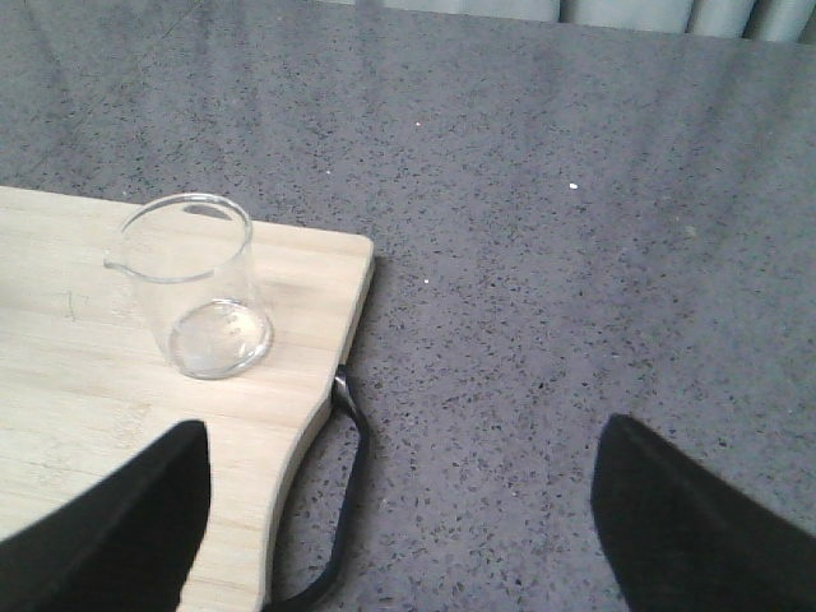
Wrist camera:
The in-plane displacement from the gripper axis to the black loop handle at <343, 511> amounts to 2.4 cm to the left and 8.2 cm down.
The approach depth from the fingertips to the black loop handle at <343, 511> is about 8.4 cm.
